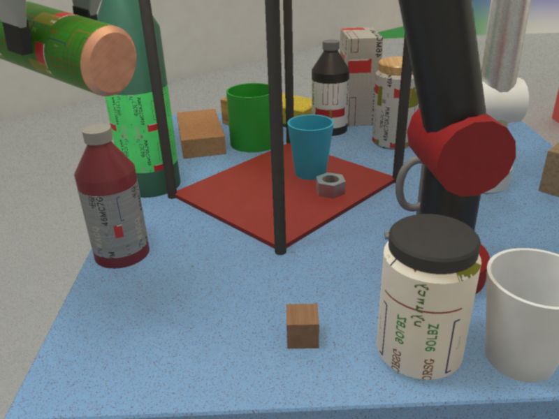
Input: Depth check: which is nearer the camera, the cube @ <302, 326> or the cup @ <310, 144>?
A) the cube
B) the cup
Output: A
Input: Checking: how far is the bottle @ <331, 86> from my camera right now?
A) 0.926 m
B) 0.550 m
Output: A
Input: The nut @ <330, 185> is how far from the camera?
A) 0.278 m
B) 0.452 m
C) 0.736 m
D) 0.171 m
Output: C
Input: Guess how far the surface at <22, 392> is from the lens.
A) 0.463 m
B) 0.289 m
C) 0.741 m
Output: A
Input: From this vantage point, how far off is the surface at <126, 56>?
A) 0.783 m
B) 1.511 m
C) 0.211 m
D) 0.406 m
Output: D
